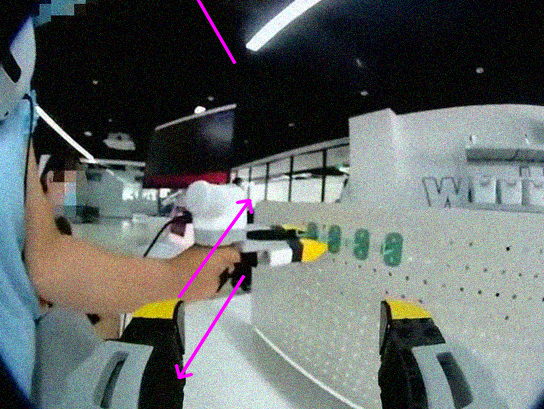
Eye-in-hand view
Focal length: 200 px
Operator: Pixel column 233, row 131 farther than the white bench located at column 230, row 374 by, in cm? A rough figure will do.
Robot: 44 cm
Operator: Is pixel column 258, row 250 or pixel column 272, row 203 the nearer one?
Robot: pixel column 258, row 250
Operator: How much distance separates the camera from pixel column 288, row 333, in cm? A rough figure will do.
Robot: 39 cm
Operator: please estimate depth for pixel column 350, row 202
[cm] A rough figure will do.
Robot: 272 cm
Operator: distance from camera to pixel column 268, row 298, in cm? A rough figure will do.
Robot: 46 cm
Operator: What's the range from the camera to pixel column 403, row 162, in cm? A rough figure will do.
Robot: 229 cm
